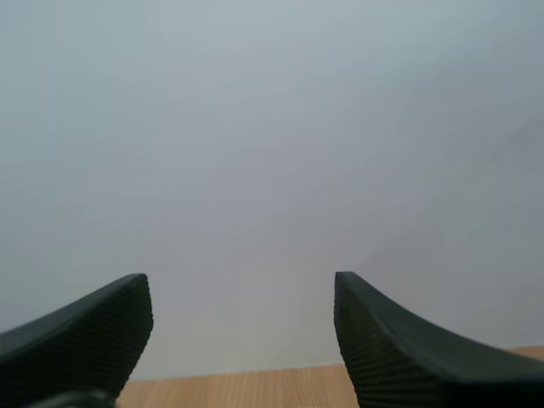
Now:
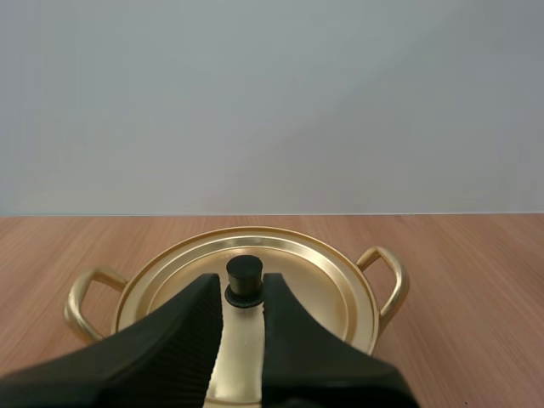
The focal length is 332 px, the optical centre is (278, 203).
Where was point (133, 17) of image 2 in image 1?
[191, 219]
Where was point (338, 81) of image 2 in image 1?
[366, 246]
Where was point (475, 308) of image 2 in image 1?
out of view
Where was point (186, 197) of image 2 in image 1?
[239, 356]
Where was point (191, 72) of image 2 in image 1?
[239, 254]
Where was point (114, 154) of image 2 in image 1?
[175, 324]
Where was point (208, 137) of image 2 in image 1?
[256, 303]
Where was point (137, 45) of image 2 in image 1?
[195, 239]
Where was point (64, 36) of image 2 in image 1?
[139, 238]
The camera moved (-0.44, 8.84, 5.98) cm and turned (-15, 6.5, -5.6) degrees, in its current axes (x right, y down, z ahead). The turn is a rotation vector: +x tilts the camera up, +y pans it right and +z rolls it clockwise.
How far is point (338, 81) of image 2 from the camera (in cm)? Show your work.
Match in image 1: (366, 246)
Lens distortion: small
Without the rotation = (366, 246) rotated by (15, -6.5, 5.6) degrees = (326, 165)
Shift in y = 165 - 81 = 84 px
Pixels from centre = 165 - 203 = -38 px
Depth = (focal length * move down - pixels from centre * move ahead) / shift = (332 * 8.84 - (-38) * 5.98) / 84 = (2934.88 - (-227.24)) / 84 = 3162.12 / 84 = 37.6 cm
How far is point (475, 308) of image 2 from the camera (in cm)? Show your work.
Match in image 1: out of view, so can't triangulate
Estimated depth: about 30.8 cm
